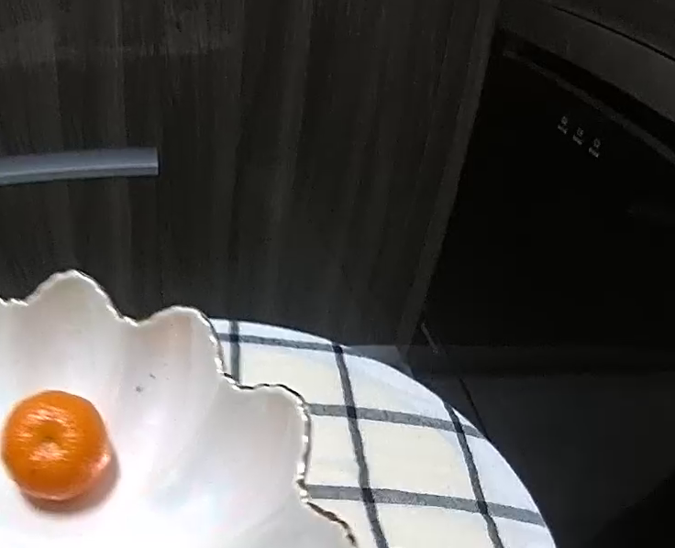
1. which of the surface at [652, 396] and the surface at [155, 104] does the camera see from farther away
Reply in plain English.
The surface at [155, 104] is the farther one.
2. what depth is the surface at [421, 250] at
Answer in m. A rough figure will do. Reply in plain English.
Maybe 0.88 m.
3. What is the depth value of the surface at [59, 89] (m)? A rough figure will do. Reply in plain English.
Depth: 0.61 m.
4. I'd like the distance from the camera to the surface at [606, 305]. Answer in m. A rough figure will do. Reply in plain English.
Roughly 0.50 m from the viewpoint.
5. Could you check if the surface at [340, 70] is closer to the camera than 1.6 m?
yes
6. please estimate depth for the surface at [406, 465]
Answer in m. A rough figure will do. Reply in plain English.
That's 0.28 m.
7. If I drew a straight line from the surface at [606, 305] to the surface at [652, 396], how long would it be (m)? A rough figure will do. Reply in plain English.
About 0.10 m apart.
